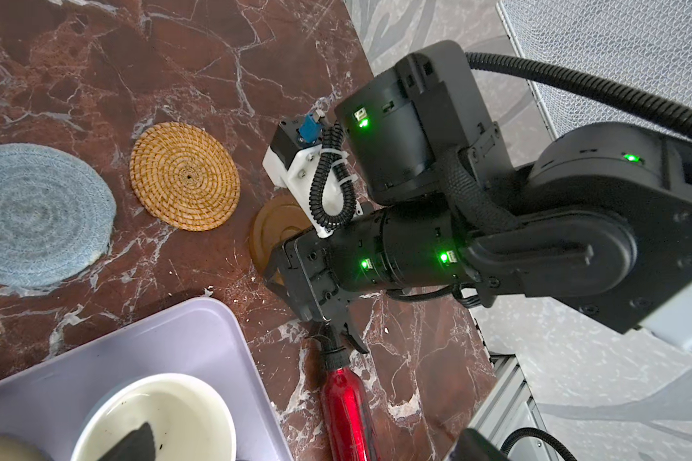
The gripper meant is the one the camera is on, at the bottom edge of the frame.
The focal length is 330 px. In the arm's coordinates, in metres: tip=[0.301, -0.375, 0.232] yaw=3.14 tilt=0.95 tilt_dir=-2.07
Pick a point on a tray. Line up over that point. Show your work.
Tray: at (40, 405)
Where the gripper would land: (152, 409)
Offset right in the image ≈ -0.073 m
Offset up in the image ≈ 0.005 m
Image right, in the arm's axes = (cos(yaw), sin(yaw)) = (cos(3.14), sin(3.14)) = (-1.000, 0.002)
Image up, in the arm's axes = (-sin(yaw), cos(yaw)) = (-0.002, -1.000)
Move = offset right × image right + offset up × image up = -0.073 × (-1.000, 0.002) + 0.005 × (-0.002, -1.000) = (0.073, -0.005) m
Target = tip + move = (0.301, -0.375) + (0.073, -0.005) = (0.374, -0.380) m
Distance to move = √(0.073² + (-0.005)²) = 0.073 m
Lined up before the move (within 0.02 m)? 0.073 ≥ 0.02, so no
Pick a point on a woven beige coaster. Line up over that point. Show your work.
Woven beige coaster: at (182, 168)
Where the gripper would land: (152, 409)
Offset right in the image ≈ 0.001 m
Offset up in the image ≈ 0.205 m
Image right, in the arm's axes = (cos(yaw), sin(yaw)) = (cos(3.14), sin(3.14)) = (-1.000, 0.002)
Image up, in the arm's axes = (-sin(yaw), cos(yaw)) = (-0.002, -1.000)
Move = offset right × image right + offset up × image up = 0.001 × (-1.000, 0.002) + 0.205 × (-0.002, -1.000) = (-0.001, -0.205) m
Target = tip + move = (0.301, -0.375) + (-0.001, -0.205) = (0.300, -0.580) m
Distance to move = √((-0.001)² + (-0.205)²) = 0.205 m
Lined up before the move (within 0.02 m)? 0.205 ≥ 0.02, so no
